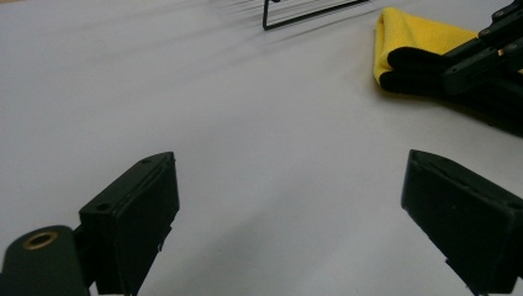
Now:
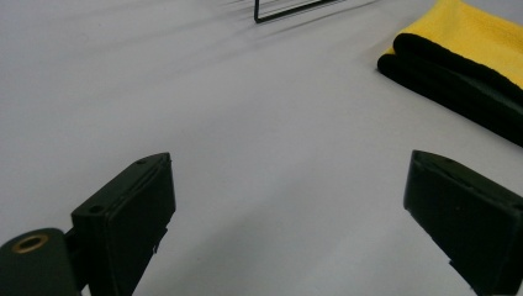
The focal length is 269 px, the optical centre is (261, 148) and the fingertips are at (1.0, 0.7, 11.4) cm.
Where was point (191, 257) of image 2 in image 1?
[196, 257]
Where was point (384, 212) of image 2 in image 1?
[383, 214]
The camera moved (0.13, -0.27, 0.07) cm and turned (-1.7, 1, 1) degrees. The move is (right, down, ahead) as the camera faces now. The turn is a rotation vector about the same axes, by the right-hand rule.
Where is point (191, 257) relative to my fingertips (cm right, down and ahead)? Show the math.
In image 1: (196, 257)
Lens distortion: small
Corrected for the turn = (196, 257) rotated by (1.7, -1, -1) degrees = (194, 249)
Disparity in y = 249 − 257 = -8 px, too small to triangulate
Depth by eye ≈ 13.5 cm
Right of the camera = (x − centre x) × depth / focal length = (191 − 261) × 13.5 / 269 = -3.5 cm
Down from the camera = (y − centre y) × depth / focal length = (257 − 148) × 13.5 / 269 = 5.5 cm
From the fingertips = (right, down, depth) − fingertips = (-3.5, 5.5, 13.5) − (1.0, 0.7, 11.4) = (-4.5, 4.8, 2.1) cm
Between the fingers? no
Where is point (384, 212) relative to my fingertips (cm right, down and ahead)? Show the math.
In image 1: (383, 214)
Lens distortion: small
Corrected for the turn = (383, 214) rotated by (1.7, -1, -1) degrees = (378, 203)
Disparity in y = 203 − 212 = -9 px, too small to triangulate
Depth by eye ≈ 16.1 cm
Right of the camera = (x − centre x) × depth / focal length = (384 − 261) × 16.1 / 269 = 7.4 cm
Down from the camera = (y − centre y) × depth / focal length = (212 − 148) × 16.1 / 269 = 3.8 cm
From the fingertips = (right, down, depth) − fingertips = (7.4, 3.8, 16.1) − (1.0, 0.7, 11.4) = (6.4, 3.1, 4.7) cm
Between the fingers? no
